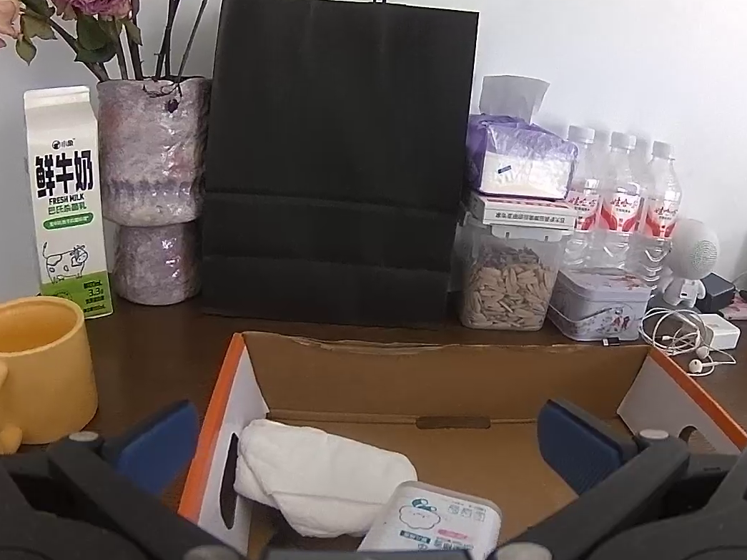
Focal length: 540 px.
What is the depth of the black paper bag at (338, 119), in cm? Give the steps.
Actual span ≈ 24.7 cm
Edges: (210, 107), (464, 132)
Span in the image = √((464 − 210)² + (132 − 107)²) = 255 px
Distance = focal length × actual span ÷ span in the image = 540 × 24.7 ÷ 255 = 52.3 cm
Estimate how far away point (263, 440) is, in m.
0.303
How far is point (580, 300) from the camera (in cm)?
55.0
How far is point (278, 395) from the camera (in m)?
0.382
